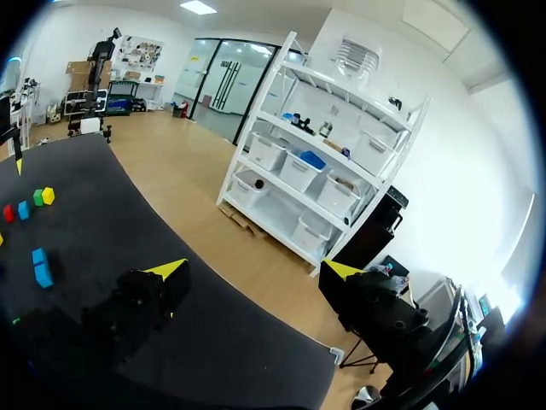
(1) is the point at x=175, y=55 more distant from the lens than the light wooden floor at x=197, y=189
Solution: yes
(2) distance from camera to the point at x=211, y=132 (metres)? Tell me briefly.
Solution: I'd say 3.58m.
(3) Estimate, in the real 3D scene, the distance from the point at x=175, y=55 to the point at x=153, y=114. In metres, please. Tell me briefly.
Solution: roughly 1.58m
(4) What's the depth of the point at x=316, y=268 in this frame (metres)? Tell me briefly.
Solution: Roughly 1.41m.
